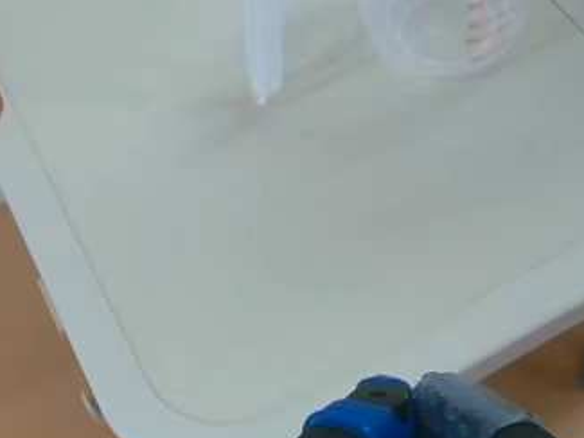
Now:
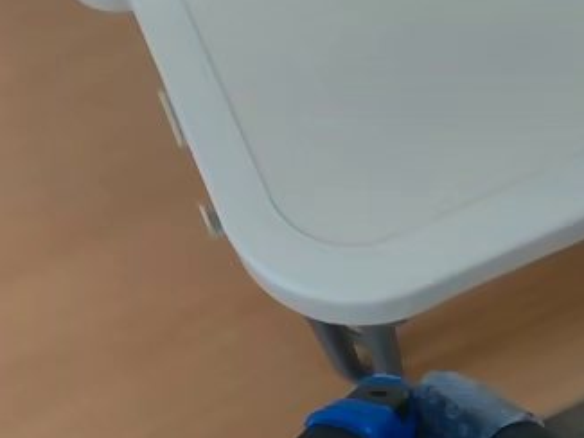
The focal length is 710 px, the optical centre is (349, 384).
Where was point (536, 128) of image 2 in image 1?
[398, 295]
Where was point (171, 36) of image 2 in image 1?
[44, 229]
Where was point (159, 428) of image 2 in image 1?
out of view
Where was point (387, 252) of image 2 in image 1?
[265, 426]
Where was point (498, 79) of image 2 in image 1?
[359, 252]
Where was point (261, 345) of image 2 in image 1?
out of view
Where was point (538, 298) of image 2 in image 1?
hidden
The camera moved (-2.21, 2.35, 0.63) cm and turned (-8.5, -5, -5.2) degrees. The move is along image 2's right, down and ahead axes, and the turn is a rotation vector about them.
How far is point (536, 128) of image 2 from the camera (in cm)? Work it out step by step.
In image 1: (398, 295)
Lens distortion: small
Corrected for the turn = (398, 295) rotated by (8.5, 5, 5.2) degrees = (476, 192)
Parallax in y = 192 - 128 = 64 px
Pixels from centre = 192 - 384 = -192 px
Depth = (focal length * move down - pixels from centre * move ahead) / parallax = (710 * 2.35 - (-192) * 0.63) / 64 = (1668.5 - (-120.96)) / 64 = 1789.46 / 64 = 28.0 cm
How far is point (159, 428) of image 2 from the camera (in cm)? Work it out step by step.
In image 1: out of view, so can't triangulate
Estimated depth ≈ 51.2 cm
